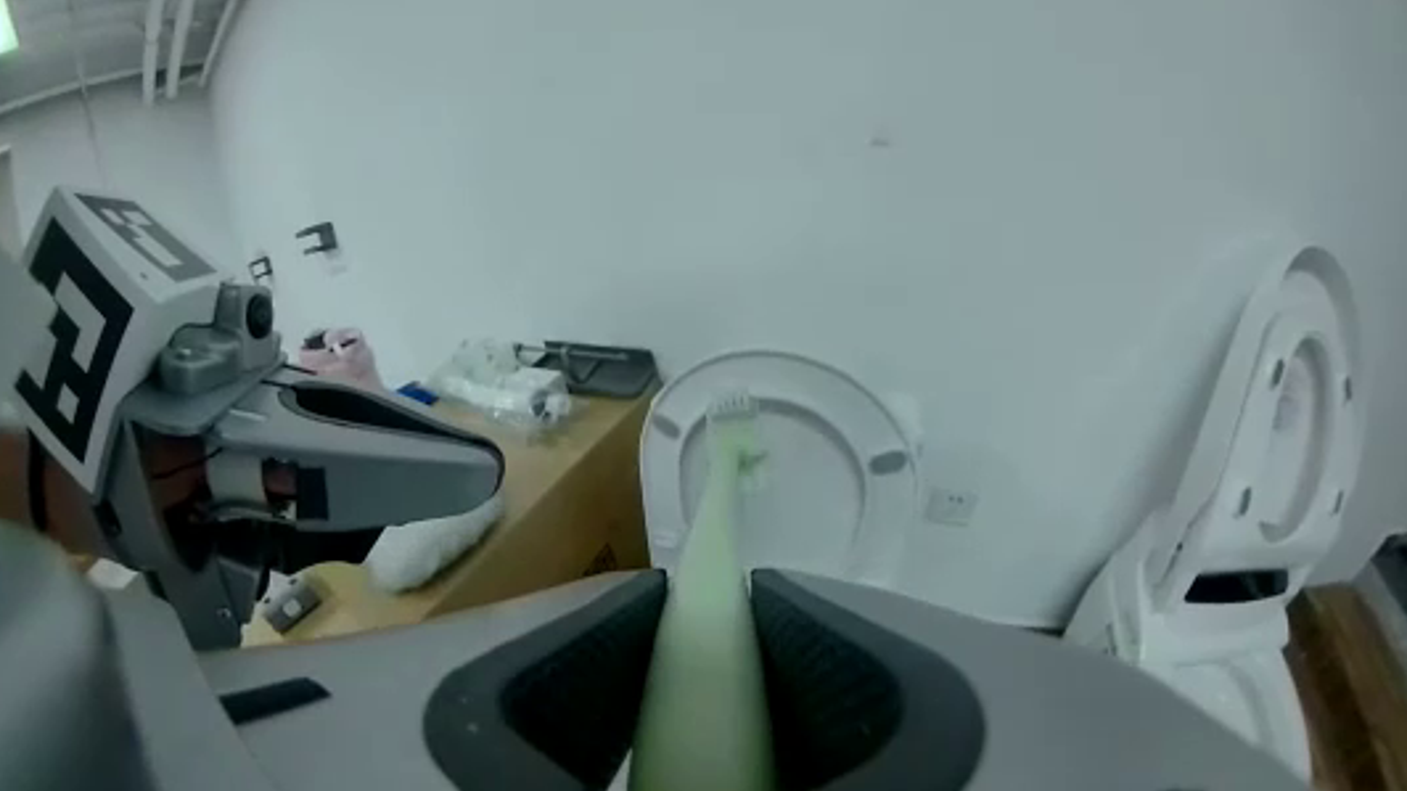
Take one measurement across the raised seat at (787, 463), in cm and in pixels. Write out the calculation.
True size ≈ 35.4 cm
Edge pixels: (641, 448), (919, 478)
Apparent size = sqrt((919 - 641)^2 + (478 - 448)^2) = 280 px
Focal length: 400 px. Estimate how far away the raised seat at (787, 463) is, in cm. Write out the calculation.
Depth = focal length * true size / apparent size = 400 * 35.4 / 280 = 50.6 cm
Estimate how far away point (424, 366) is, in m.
1.054
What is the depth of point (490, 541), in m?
0.438
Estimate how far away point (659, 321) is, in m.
0.721
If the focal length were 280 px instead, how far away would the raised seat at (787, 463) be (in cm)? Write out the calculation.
Depth = focal length * true size / apparent size = 280 * 35.4 / 280 = 35.4 cm
